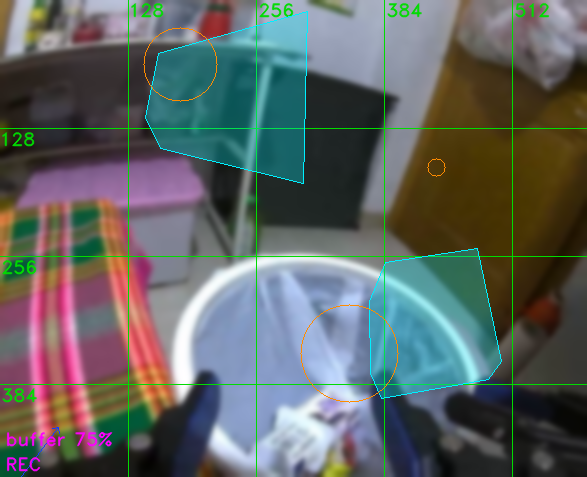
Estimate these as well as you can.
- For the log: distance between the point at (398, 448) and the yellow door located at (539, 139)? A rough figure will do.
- Measured point to point, the point at (398, 448) and the yellow door located at (539, 139) are 126 cm apart.
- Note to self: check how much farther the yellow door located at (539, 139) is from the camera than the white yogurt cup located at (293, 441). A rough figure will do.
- The extra depth of the yellow door located at (539, 139) over the white yogurt cup located at (293, 441) is 65 cm.
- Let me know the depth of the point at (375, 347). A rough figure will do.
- From the lens, the point at (375, 347) is about 34 cm away.
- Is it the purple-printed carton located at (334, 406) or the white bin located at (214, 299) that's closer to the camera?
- Measured from the camera, the closer of the purple-printed carton located at (334, 406) and the white bin located at (214, 299) is the white bin.
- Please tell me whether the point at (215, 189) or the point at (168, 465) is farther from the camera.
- Looking at the point at (215, 189) and the point at (168, 465), the one further back is the point at (215, 189).
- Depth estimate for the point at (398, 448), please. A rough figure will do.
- The point at (398, 448) has a depth from the camera of 7 cm.
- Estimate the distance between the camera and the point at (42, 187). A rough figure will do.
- The scene depth at the point at (42, 187) is 74 cm.
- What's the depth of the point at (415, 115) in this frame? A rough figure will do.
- In camera coordinates, the point at (415, 115) has a depth of 140 cm.
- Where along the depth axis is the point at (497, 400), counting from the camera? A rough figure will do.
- Along the camera's viewing axis, the point at (497, 400) is 16 cm out.
